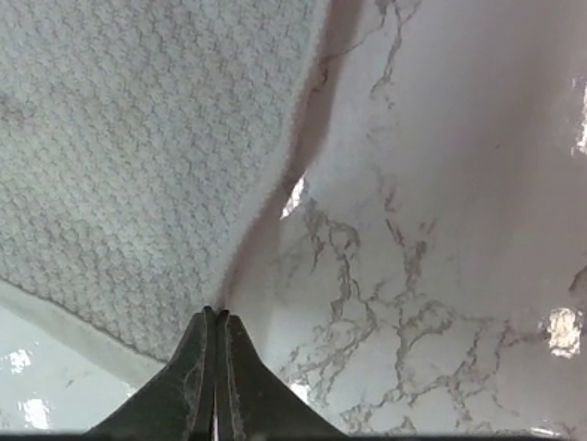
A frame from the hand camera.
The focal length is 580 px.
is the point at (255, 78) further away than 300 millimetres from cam No
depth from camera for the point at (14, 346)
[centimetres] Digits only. 20.4
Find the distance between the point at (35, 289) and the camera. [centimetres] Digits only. 18.0
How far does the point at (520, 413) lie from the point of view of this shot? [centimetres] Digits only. 15.0
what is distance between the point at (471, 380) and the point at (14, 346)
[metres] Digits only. 0.158
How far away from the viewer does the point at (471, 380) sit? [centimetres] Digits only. 15.1
